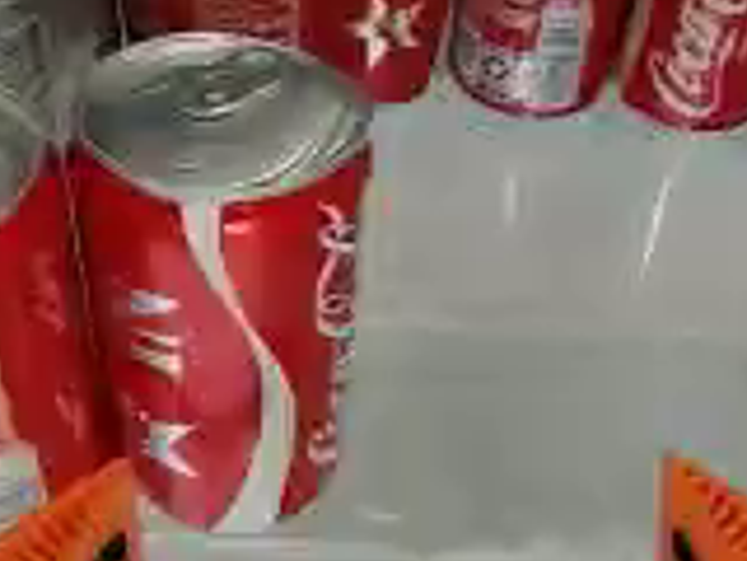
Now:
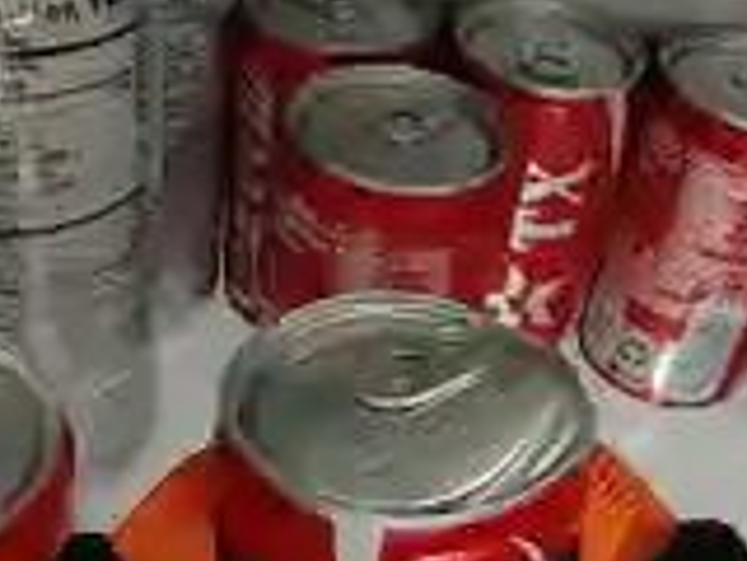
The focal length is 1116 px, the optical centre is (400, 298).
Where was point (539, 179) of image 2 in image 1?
out of view
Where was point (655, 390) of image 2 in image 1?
[522, 103]
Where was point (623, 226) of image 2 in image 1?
out of view
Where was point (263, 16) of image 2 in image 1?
out of view
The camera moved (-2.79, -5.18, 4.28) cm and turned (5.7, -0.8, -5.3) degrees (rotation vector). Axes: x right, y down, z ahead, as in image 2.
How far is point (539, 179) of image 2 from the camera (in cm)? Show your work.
Match in image 1: out of view, so can't triangulate
Depth ≈ 29.8 cm
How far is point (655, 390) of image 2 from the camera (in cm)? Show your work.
Match in image 1: (522, 103)
Lens distortion: small
Without the rotation = (522, 103) rotated by (-5.7, 0.8, 5.3) degrees = (548, 228)
Shift in y = 228 − 390 = -162 px
Pixels from centre = 228 − 298 = -70 px
Depth = (focal length × move down − pixels from centre × move ahead) ÷ shift = (1116 × (-5.18) − (-70) × 4.28) ÷ (-162) = (-5780.88 − (-299.6)) ÷ (-162) = -5481.28 ÷ (-162) = 33.8 cm
